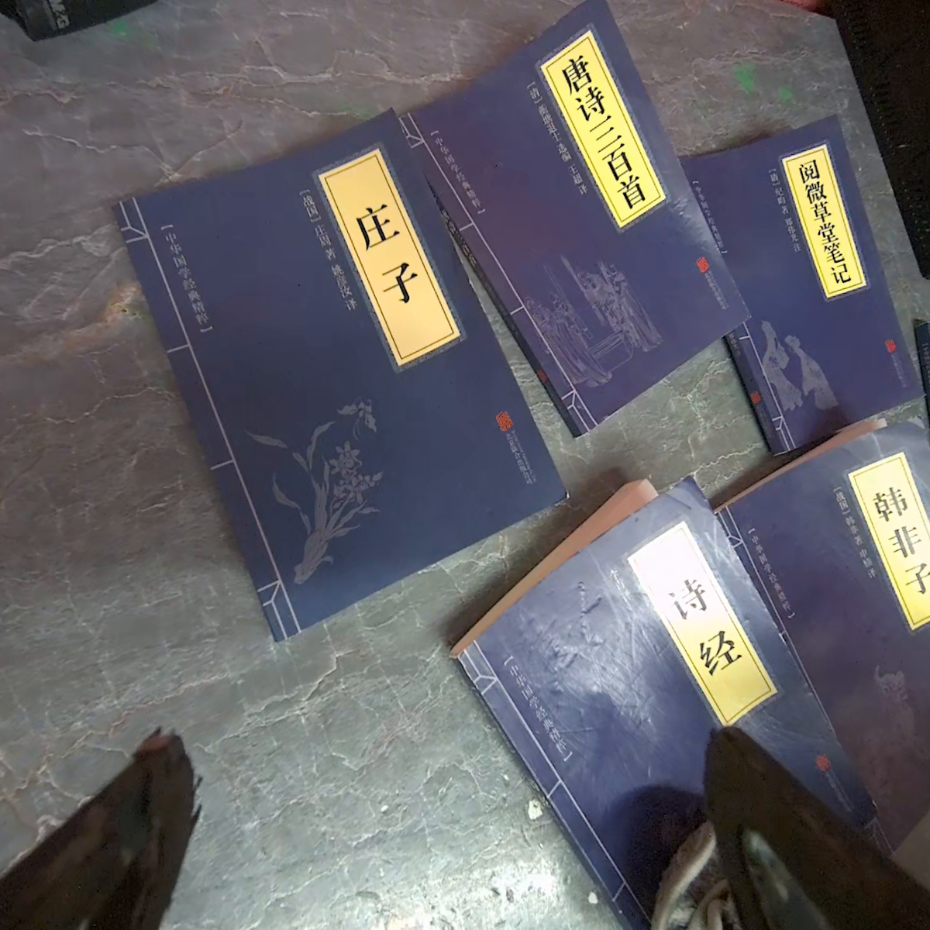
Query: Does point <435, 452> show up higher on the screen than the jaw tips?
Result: Yep.
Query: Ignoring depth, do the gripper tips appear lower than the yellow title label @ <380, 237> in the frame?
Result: Yep.
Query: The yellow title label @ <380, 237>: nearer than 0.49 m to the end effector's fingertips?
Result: Yep.
